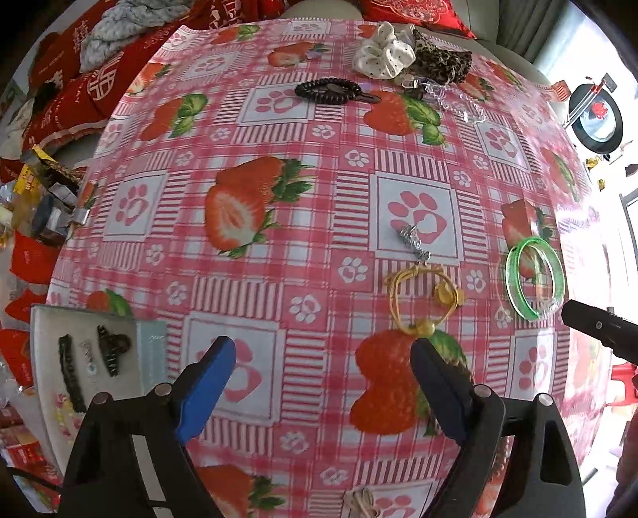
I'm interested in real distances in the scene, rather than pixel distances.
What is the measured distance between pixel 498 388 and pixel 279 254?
202 mm

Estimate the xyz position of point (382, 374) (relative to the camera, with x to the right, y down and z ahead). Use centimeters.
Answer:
(4.0, 6.7, 14.8)

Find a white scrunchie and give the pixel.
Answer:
(383, 52)

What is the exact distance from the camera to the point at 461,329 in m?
0.154

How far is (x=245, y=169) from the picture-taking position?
0.181 metres

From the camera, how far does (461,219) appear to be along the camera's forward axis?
0.570 ft

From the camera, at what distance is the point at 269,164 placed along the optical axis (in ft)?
0.598

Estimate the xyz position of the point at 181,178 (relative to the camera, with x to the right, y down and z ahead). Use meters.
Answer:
(-0.124, -0.083, 0.181)

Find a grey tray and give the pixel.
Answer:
(44, 399)

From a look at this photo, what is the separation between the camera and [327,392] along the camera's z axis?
14.6cm

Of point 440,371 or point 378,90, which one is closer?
point 440,371

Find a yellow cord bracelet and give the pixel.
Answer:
(423, 299)

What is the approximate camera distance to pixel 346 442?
13.7 centimetres

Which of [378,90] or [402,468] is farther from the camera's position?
[378,90]

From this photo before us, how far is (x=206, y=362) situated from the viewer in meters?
0.086

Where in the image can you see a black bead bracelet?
[331,92]

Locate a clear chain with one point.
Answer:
(459, 104)

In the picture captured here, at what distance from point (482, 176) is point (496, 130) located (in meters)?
0.099

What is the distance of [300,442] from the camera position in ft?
0.450

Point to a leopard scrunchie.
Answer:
(443, 60)

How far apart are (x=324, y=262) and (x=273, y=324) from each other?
53 millimetres

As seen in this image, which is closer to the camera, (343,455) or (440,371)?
(440,371)

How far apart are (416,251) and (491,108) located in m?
0.263
